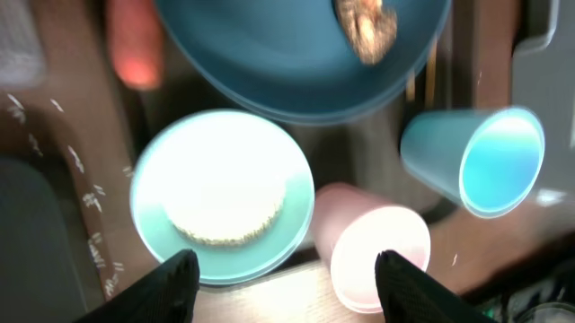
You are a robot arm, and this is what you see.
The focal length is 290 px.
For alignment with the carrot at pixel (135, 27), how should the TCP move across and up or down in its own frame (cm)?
9.1 cm to the left / 6.8 cm up
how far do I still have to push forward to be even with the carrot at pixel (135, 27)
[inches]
about 4.7 in
